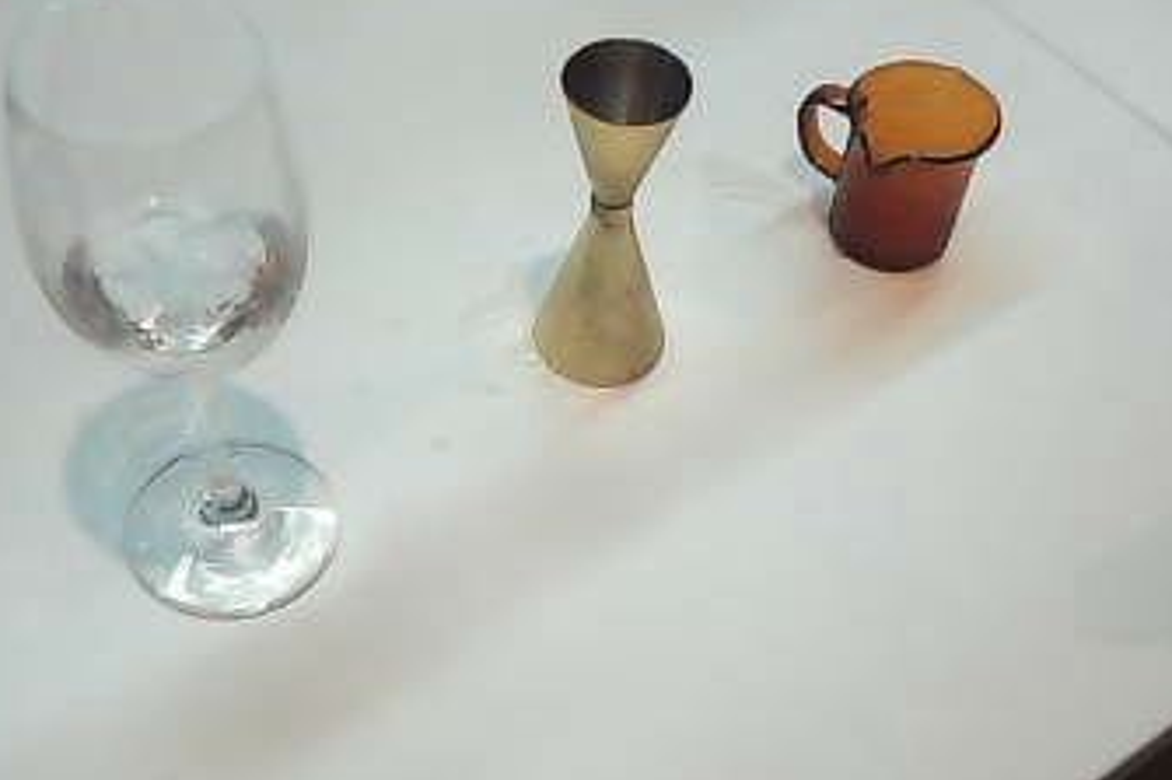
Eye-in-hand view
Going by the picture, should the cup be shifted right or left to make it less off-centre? Left.
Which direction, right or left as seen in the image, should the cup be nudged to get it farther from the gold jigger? Right.
